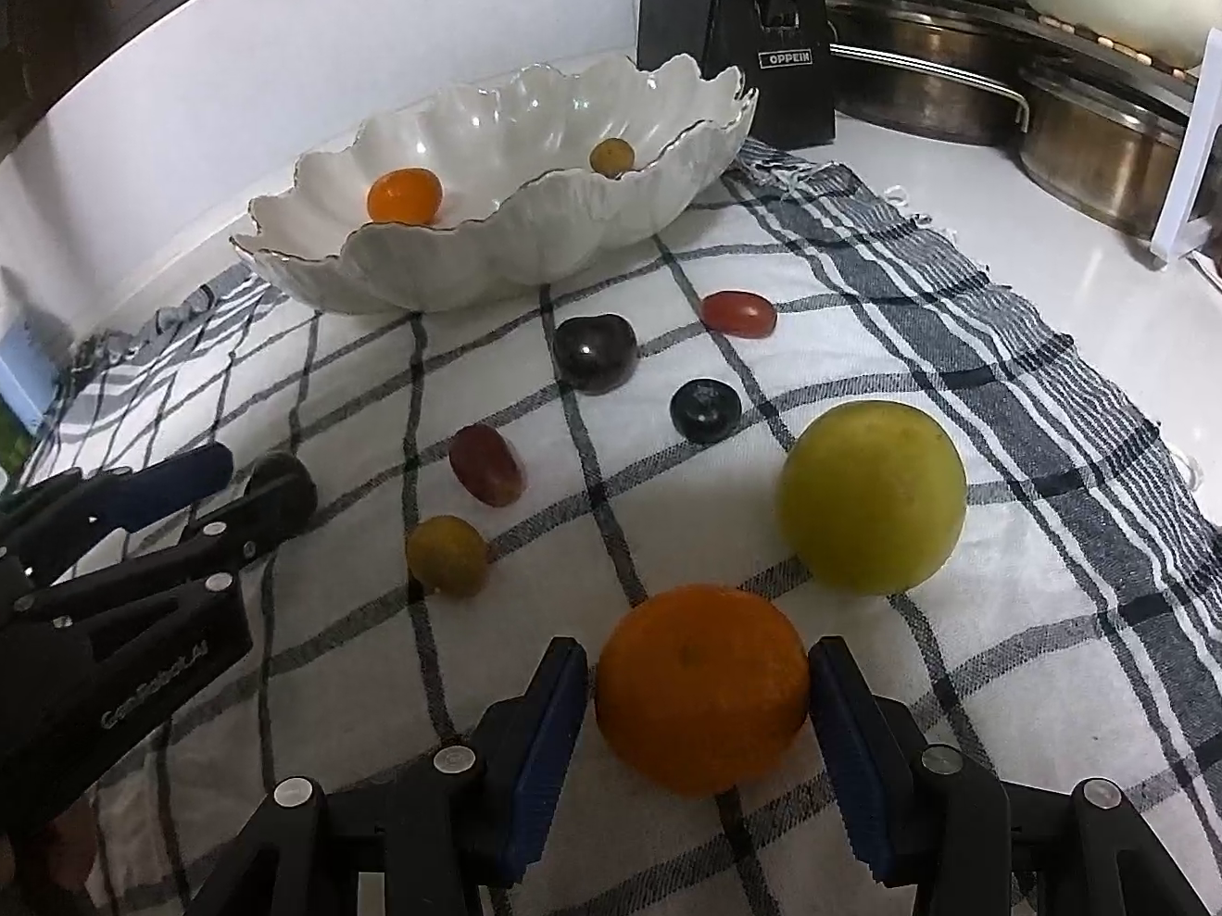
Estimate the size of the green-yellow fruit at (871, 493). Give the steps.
True span ~ 4.6 cm
Endpoints: (871, 400), (871, 594)
Span in the image = 594 - 400 = 194 px
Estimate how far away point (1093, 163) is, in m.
0.26
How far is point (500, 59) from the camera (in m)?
0.34
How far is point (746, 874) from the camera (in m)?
0.10
